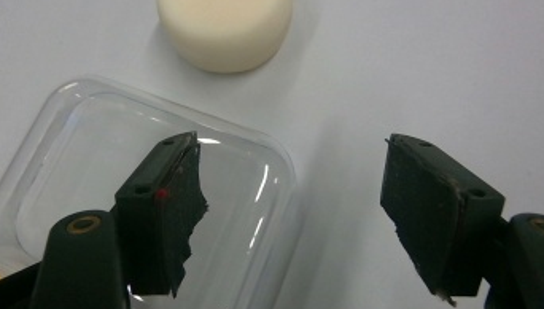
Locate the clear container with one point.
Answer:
[83,156]

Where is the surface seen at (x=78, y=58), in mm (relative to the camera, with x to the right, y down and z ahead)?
(-113, -56, 196)

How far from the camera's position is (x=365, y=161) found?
0.165m

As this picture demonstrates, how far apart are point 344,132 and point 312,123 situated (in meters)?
0.016

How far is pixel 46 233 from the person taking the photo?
171mm

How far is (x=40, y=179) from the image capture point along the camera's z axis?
178 mm

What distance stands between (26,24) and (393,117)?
0.224m

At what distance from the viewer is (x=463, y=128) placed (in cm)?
16.5

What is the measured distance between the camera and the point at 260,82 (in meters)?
0.181

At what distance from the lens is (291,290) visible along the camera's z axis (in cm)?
15.4

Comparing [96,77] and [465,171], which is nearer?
[465,171]

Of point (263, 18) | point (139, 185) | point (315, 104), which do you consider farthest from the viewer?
point (315, 104)

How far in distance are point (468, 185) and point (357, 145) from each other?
94 mm

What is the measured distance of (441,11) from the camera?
0.182m

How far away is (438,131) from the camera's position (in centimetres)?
16.6

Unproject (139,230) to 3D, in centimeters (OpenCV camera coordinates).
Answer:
(-2.8, 1.6, 7.1)

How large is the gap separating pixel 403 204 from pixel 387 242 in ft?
0.230

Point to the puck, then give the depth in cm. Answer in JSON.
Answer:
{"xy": [225, 8], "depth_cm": 15.2}

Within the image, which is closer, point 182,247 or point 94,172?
point 182,247
